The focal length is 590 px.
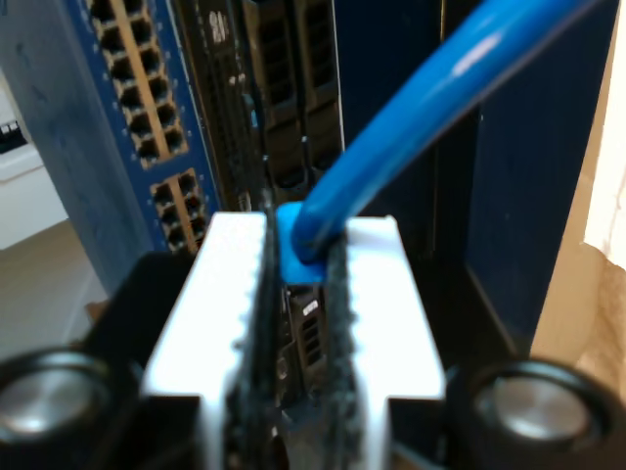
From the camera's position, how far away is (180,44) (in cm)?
28.5

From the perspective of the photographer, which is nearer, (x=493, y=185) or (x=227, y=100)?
(x=227, y=100)

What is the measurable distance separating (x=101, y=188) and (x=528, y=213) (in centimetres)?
32.4

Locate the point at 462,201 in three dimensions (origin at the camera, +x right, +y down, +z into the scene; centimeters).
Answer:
(12.8, -2.9, 53.9)

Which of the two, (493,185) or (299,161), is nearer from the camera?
(299,161)

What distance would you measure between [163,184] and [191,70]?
0.208 ft

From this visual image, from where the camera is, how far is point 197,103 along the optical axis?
12.08 inches

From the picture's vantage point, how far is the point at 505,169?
484mm

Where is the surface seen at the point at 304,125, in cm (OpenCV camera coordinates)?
(-0.9, -6.4, 35.4)

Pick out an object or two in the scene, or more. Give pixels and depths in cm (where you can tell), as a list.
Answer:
- cable (430, 97)
- rack (293, 117): 34.5 cm

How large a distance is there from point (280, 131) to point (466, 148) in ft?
0.72

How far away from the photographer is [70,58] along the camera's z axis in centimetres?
28.9

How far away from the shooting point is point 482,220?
53.1 cm

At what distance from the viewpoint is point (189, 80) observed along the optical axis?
298 millimetres

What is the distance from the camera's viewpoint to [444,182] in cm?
52.2

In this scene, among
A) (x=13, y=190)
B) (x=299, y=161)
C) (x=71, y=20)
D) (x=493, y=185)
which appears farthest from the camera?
(x=13, y=190)

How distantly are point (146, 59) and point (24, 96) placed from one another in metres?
0.19

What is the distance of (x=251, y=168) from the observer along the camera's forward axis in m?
0.35
